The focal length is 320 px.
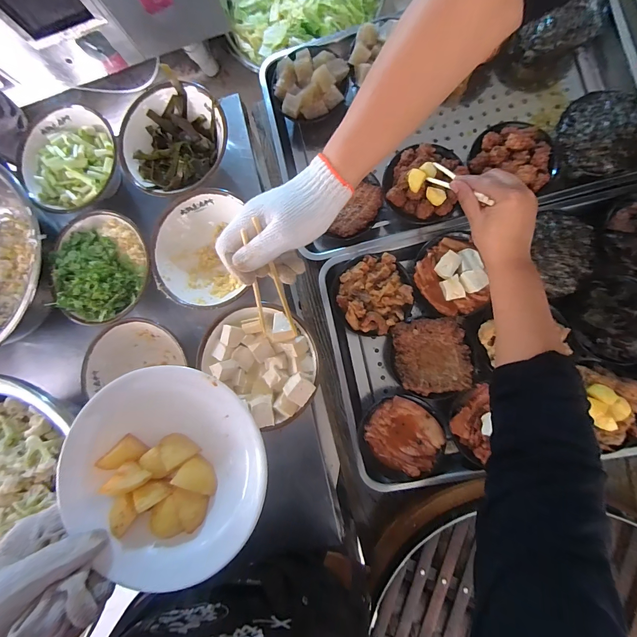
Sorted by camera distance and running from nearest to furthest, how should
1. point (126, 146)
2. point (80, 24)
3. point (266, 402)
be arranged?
point (266, 402) < point (126, 146) < point (80, 24)

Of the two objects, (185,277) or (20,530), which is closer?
(20,530)

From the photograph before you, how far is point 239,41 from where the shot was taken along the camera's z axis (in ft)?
4.011

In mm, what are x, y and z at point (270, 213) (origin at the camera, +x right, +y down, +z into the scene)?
(-44, -96, 290)

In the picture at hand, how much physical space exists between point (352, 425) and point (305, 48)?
0.648 meters

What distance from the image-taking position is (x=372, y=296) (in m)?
0.511

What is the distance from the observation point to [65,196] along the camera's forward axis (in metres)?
0.528

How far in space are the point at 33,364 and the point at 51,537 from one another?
1.769 feet

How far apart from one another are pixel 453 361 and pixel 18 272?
2.676 feet

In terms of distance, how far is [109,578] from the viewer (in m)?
0.251

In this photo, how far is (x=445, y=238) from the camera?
493 millimetres

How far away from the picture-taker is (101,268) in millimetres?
493

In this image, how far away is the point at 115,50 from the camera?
114.2cm

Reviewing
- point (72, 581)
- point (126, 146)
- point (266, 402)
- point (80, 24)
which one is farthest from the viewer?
point (80, 24)

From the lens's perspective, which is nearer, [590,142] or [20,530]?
[20,530]

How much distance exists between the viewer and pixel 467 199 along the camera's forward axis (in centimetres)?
38.4

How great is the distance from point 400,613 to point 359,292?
49.5 centimetres

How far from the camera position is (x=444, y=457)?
484 mm

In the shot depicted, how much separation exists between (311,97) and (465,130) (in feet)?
0.884

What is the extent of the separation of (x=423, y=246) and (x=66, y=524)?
0.526 meters

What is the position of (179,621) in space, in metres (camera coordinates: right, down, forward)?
(-0.131, 0.286, 0.298)

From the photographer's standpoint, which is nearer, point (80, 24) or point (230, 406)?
point (230, 406)

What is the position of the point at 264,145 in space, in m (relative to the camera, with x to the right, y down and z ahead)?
(-0.105, -0.339, 0.620)
